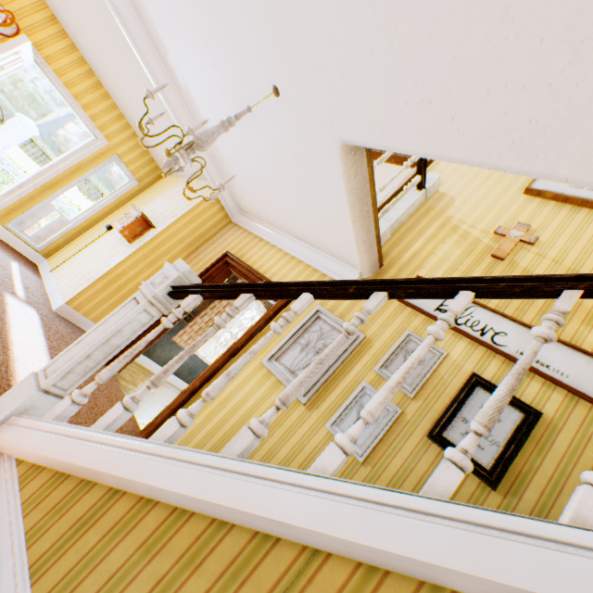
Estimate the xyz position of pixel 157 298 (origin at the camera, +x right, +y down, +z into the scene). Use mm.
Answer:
(-972, 16, 2066)

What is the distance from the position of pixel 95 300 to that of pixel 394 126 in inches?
185

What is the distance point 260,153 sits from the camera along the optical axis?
3516 millimetres

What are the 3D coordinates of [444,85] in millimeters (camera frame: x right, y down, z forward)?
(809, -1155, 1624)

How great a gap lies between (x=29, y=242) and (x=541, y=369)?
736 cm

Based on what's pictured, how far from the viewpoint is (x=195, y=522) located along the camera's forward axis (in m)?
1.23

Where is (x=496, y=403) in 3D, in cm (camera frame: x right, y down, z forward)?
(77, 41, 114)

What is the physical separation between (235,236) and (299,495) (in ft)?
15.1

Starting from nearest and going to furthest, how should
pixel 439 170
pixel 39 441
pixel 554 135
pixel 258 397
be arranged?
pixel 554 135 < pixel 39 441 < pixel 258 397 < pixel 439 170

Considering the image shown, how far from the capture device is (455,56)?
1.50 m

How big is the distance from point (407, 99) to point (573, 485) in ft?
9.57

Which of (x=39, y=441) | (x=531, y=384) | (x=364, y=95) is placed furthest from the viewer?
(x=531, y=384)

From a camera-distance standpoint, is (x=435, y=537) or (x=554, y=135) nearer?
(x=435, y=537)

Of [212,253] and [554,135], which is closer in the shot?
[554,135]

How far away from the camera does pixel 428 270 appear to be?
11.9ft

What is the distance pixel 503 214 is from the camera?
3.80 meters

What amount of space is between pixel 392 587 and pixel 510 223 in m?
4.04

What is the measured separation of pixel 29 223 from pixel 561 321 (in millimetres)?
6915

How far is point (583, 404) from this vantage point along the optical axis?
2.41 metres

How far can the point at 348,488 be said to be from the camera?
1.09 metres

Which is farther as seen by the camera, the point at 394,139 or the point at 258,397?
the point at 258,397

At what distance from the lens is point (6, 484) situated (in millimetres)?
1588

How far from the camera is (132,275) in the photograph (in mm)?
4758
